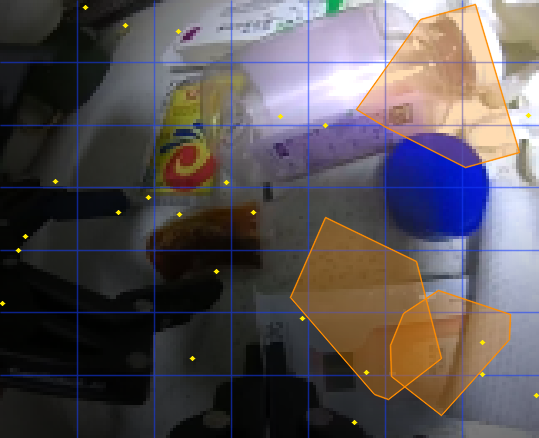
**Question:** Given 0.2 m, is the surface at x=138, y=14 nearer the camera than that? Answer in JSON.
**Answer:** {"result": false}

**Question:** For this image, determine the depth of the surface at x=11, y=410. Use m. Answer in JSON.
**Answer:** {"result_m": 0.229}

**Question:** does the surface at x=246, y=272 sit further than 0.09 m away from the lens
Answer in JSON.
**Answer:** {"result": true}

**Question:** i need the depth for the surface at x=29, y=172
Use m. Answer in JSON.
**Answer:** {"result_m": 0.310}

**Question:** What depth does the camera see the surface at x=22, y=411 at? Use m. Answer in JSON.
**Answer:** {"result_m": 0.220}

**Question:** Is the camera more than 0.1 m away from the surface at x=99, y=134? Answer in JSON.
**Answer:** {"result": true}

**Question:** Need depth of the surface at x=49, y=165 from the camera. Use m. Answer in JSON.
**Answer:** {"result_m": 0.288}

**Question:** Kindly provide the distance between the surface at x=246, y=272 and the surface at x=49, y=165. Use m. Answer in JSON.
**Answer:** {"result_m": 0.264}

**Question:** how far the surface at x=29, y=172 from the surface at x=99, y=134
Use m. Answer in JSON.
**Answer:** {"result_m": 0.141}

